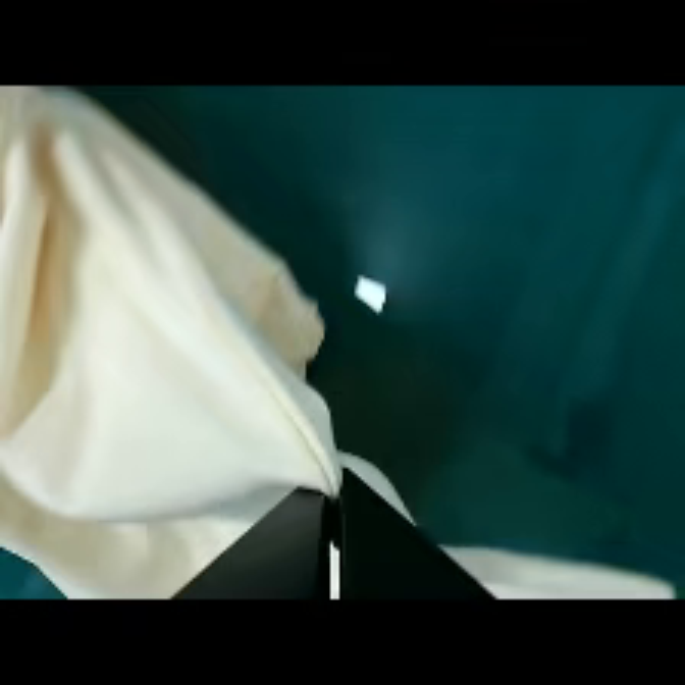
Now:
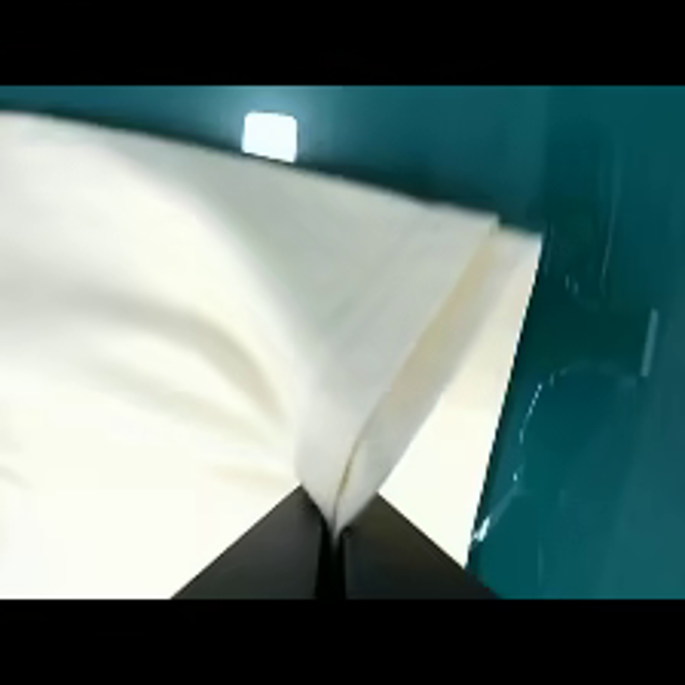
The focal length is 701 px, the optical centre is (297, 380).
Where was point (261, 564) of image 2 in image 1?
on the gripper
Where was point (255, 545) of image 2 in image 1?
on the gripper
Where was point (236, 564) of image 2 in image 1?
on the gripper
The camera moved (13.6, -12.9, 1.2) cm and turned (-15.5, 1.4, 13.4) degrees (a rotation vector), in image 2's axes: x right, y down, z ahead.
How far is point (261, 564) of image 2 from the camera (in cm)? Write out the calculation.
Match in image 1: it moves with the camera, so can't triangulate
Estimated depth ≈ 11.6 cm
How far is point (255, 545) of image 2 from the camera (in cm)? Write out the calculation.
Match in image 1: it moves with the camera, so can't triangulate
Estimated depth ≈ 12.3 cm
